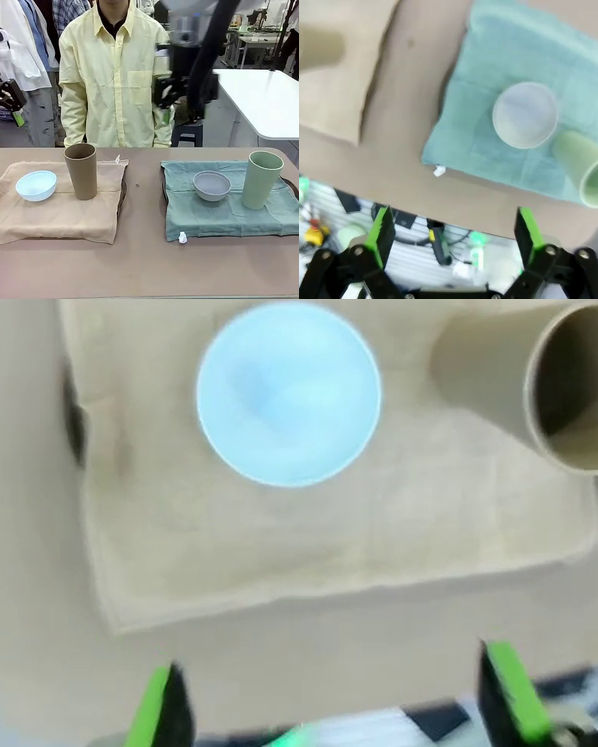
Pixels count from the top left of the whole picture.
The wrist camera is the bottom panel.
need width of the blue bowl at <288, 392>
a: 1.3 in b: 4.6 in c: 2.4 in
=> b
Compute the depth of the blue bowl at <288, 392> in camera coordinates.
a: 14.3 in b: 24.1 in
=> a
